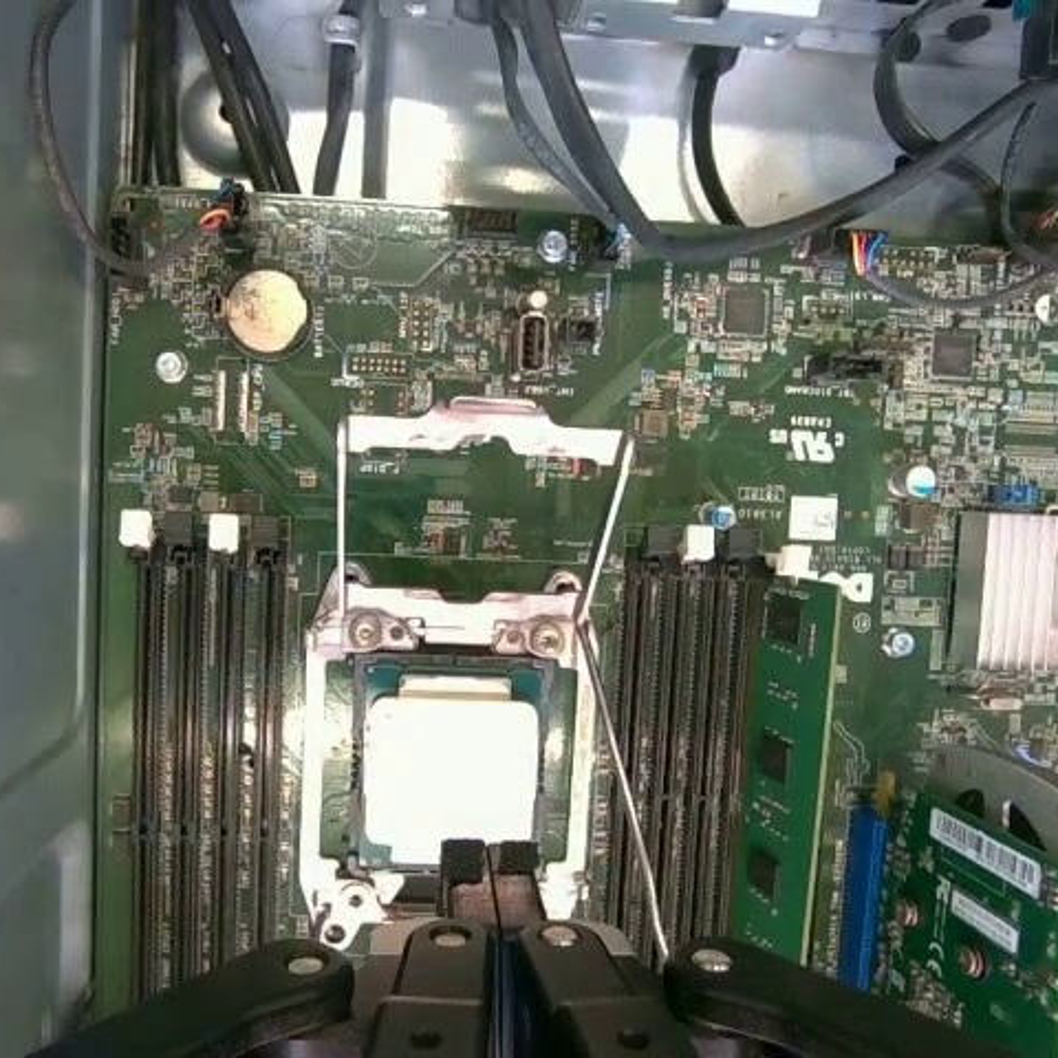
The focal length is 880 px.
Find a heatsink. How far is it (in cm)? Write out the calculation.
Location: (1048, 583)
Endpoints: (1041, 670), (1048, 516)
Size in the image = sqrt((1048 - 1041)^2 + (670 - 516)^2) = 154 px
Physical size ≈ 4.1 cm
Distance from the camera = focal length * physical size / size in the image = 880 * 4.1 / 154 = 23.4 cm
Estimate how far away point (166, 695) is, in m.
0.222
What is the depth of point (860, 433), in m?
0.231
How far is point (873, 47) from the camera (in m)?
0.241
